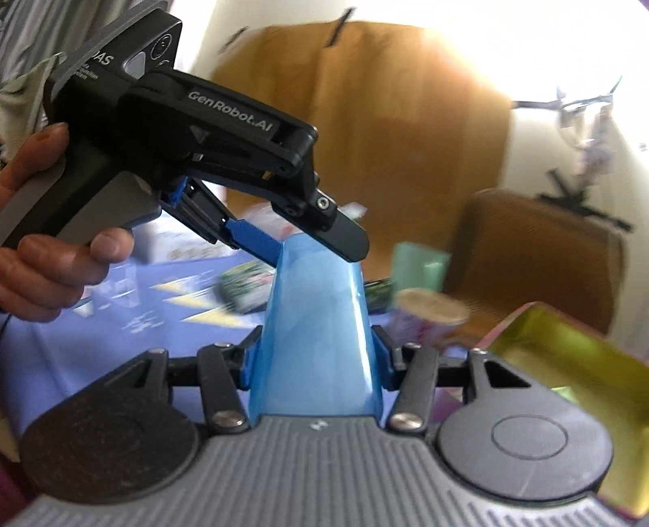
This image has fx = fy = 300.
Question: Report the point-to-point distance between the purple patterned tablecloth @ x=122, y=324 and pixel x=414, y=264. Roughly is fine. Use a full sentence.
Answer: The purple patterned tablecloth @ x=122, y=324 and pixel x=414, y=264 are 37 cm apart.

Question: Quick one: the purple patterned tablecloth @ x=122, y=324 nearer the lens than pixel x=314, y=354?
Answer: no

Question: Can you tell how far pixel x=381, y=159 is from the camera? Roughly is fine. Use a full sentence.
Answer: The camera sees pixel x=381, y=159 at a depth of 55 cm.

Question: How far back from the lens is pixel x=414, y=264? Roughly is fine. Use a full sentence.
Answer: The estimated depth of pixel x=414, y=264 from the camera is 41 cm.

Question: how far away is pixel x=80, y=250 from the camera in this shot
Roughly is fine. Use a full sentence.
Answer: The distance between the lens and pixel x=80, y=250 is 10 cm.

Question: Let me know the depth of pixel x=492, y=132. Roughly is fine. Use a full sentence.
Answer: The camera sees pixel x=492, y=132 at a depth of 44 cm.

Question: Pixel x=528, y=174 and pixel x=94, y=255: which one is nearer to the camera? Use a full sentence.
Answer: Of pixel x=528, y=174 and pixel x=94, y=255, the lower depth value goes to pixel x=94, y=255.

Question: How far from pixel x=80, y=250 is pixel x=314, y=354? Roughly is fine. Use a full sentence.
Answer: The Euclidean distance from pixel x=314, y=354 to pixel x=80, y=250 measures 11 cm.

